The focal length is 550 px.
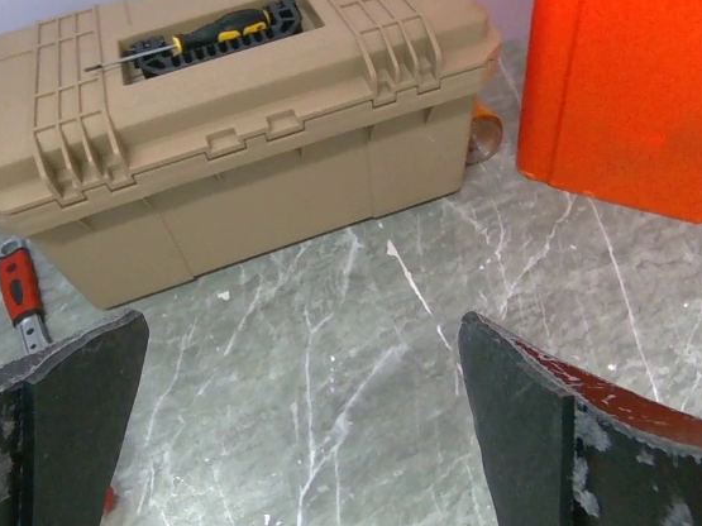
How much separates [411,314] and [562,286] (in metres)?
0.144

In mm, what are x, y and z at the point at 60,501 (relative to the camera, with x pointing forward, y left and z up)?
(98, 54, -44)

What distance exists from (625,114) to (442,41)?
18.6cm

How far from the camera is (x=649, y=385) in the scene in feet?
1.503

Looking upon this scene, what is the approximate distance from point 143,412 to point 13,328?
192 millimetres

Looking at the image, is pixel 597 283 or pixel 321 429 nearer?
pixel 321 429

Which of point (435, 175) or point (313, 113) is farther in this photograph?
point (435, 175)

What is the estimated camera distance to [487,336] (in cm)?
12.6

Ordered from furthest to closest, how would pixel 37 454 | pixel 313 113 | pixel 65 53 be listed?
pixel 65 53
pixel 313 113
pixel 37 454

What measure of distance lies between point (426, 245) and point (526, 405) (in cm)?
47.1

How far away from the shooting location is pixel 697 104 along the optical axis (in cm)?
45.9

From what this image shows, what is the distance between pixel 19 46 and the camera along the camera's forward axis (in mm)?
474

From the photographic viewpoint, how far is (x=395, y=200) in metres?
0.578

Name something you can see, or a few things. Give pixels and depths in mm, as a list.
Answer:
- tan toolbox [220, 127]: 419 mm

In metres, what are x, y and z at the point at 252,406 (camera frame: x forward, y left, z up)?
(0.476, 0.087, -0.126)

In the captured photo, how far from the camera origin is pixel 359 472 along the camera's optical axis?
1.426 feet

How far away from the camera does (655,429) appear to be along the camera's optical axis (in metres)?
0.074

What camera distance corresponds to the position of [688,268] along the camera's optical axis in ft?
1.714
